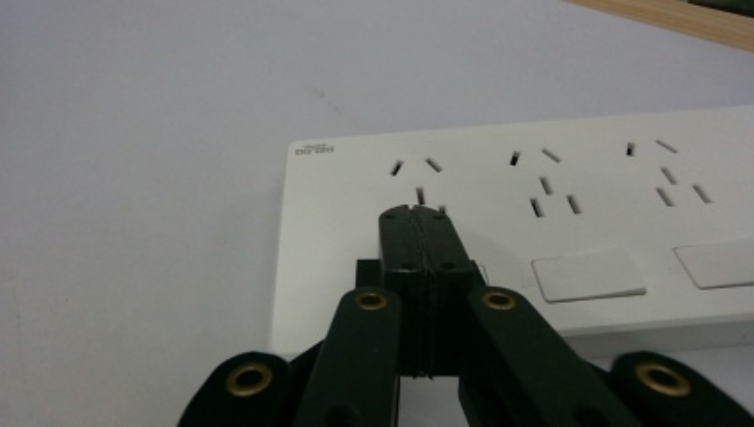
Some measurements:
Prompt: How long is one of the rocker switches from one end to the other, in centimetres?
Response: 2.9 centimeters

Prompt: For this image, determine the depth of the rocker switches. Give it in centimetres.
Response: 11.2 centimeters

